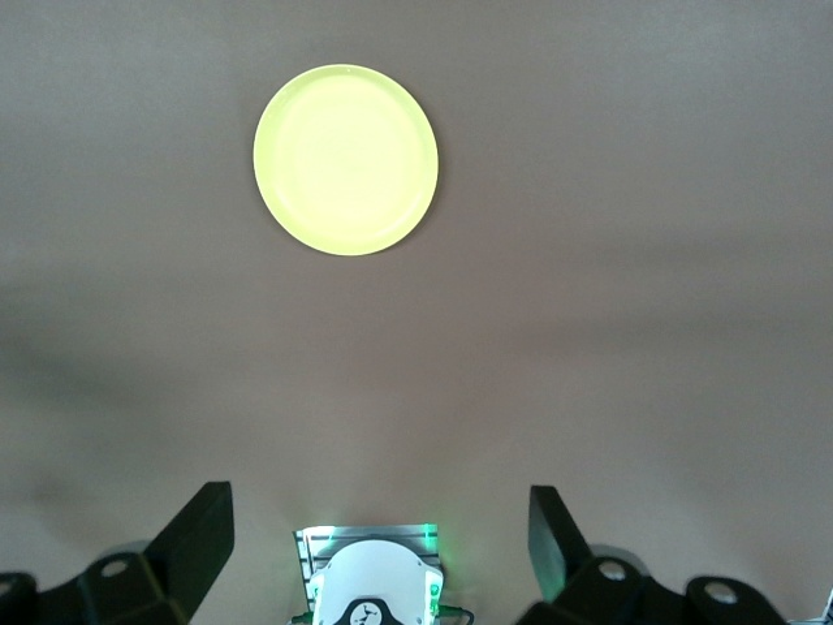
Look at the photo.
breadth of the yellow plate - 18.5 cm
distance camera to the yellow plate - 51.2 cm
